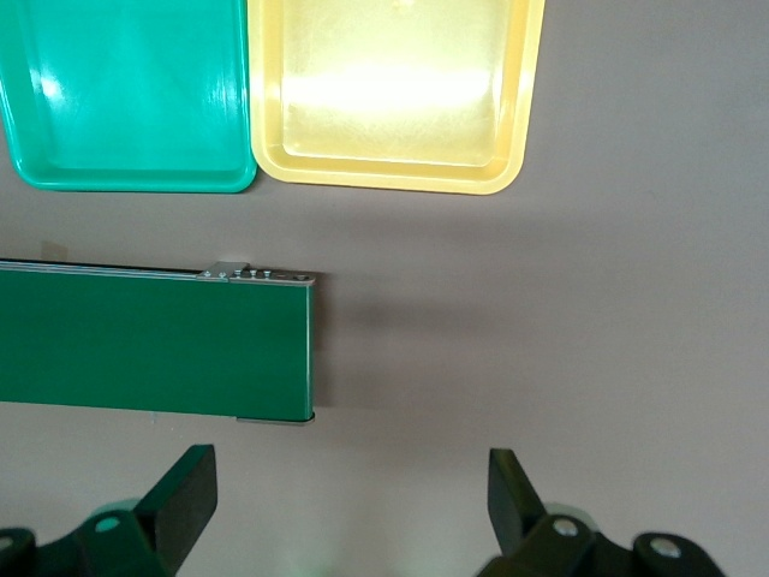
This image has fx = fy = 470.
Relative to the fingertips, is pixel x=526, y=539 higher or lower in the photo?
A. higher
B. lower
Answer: B. lower
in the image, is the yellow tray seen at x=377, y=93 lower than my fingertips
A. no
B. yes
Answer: A. no
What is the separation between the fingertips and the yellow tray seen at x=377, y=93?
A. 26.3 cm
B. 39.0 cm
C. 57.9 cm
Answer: B. 39.0 cm
